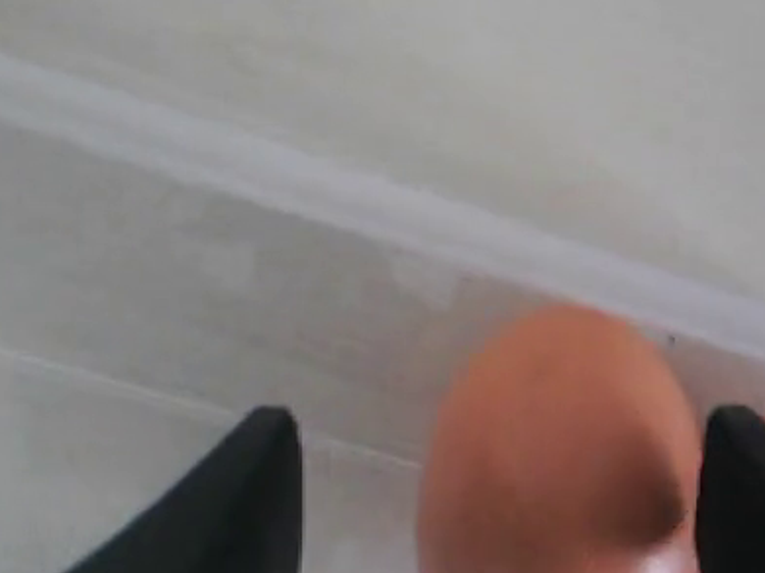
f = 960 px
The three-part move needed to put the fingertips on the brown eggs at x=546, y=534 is 5 millimetres to the right, 8 millimetres down and 1 millimetre back.
